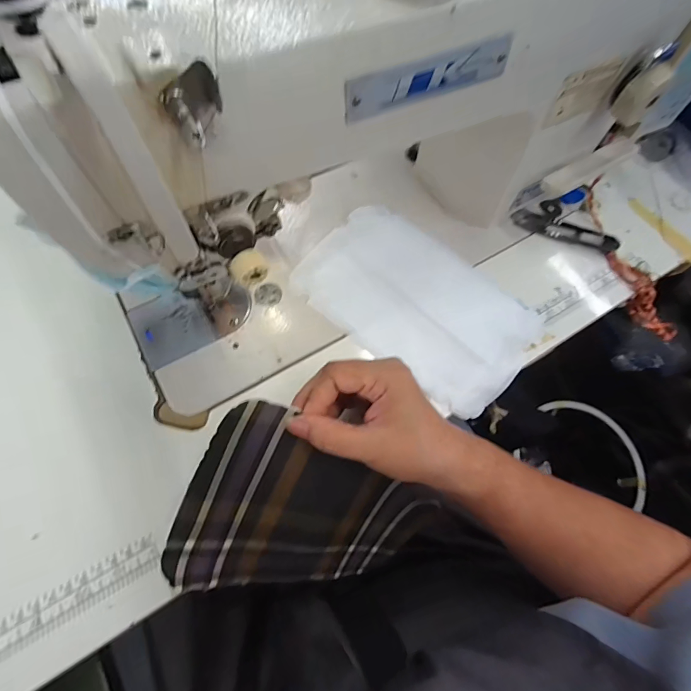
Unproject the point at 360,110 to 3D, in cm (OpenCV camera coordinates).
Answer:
(0.8, -12.2, 19.5)

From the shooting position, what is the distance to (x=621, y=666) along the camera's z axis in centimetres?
17.6

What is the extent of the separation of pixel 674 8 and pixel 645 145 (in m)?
0.24

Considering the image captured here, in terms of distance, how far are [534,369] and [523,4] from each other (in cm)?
114.3

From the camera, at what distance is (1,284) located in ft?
1.18

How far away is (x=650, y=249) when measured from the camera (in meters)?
0.38

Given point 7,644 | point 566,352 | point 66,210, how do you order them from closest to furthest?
point 66,210
point 7,644
point 566,352

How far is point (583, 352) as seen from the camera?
1.01 m

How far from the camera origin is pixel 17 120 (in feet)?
0.47

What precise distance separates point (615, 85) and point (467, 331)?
22.4cm

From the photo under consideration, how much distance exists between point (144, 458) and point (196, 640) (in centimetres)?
22.1

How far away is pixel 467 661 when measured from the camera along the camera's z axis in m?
0.20

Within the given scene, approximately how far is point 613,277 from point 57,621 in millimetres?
531

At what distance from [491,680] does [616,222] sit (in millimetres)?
445

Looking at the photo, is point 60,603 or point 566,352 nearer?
point 60,603

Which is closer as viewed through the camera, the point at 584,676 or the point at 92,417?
the point at 584,676

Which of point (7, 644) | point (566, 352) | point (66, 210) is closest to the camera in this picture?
point (66, 210)

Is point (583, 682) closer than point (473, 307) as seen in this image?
Yes

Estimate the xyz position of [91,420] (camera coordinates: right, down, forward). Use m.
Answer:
(-0.196, 0.058, 0.310)

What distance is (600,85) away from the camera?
0.28 metres

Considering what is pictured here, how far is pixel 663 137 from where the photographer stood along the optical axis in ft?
1.44

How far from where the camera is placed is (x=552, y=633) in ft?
0.68

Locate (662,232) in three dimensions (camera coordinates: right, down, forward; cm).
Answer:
(34.4, -12.2, 39.1)
